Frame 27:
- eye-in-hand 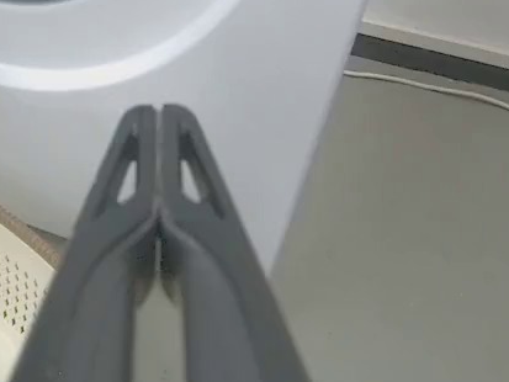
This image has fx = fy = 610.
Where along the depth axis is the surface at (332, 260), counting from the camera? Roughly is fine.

754 millimeters

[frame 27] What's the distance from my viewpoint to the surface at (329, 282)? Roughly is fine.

735 millimeters

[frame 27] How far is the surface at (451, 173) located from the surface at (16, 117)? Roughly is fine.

606 millimeters

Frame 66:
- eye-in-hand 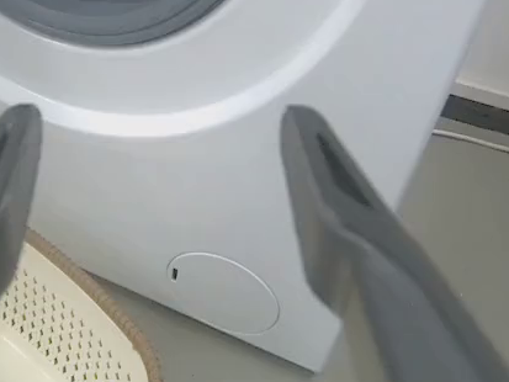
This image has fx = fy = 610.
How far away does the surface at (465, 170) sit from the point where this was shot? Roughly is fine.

949 millimeters

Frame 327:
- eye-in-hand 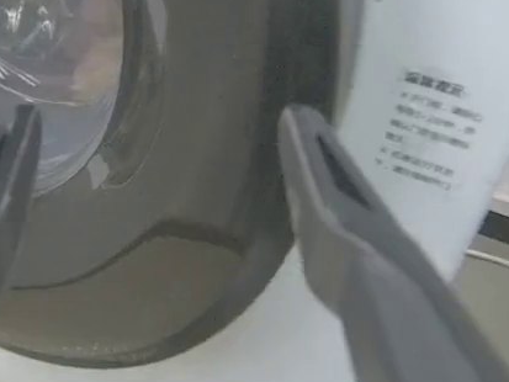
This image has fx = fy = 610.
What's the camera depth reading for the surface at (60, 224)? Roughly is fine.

304 millimeters

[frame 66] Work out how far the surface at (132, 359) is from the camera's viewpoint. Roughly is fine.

501 millimeters

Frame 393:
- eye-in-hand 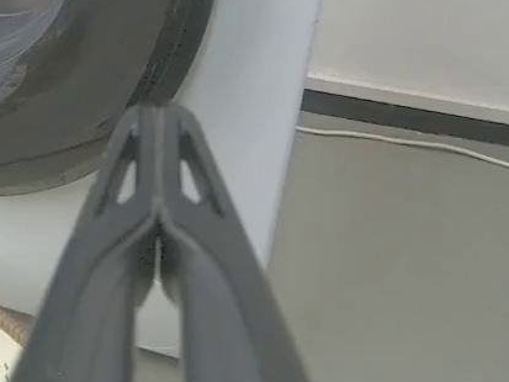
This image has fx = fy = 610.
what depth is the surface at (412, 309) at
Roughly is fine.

782 millimeters

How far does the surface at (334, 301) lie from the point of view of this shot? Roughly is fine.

771 millimeters

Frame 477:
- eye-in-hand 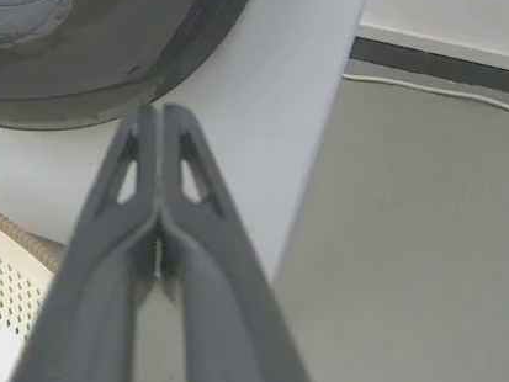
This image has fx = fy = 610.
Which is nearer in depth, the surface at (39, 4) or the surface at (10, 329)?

the surface at (39, 4)

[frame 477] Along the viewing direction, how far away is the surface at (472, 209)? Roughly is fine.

850 millimeters

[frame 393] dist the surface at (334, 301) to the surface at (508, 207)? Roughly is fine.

336 millimeters

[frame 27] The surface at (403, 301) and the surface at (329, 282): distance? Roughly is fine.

82 millimeters

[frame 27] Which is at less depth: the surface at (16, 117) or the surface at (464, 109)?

the surface at (16, 117)

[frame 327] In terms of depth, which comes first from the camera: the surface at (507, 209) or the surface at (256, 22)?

the surface at (256, 22)

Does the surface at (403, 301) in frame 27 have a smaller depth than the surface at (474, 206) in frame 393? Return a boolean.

true

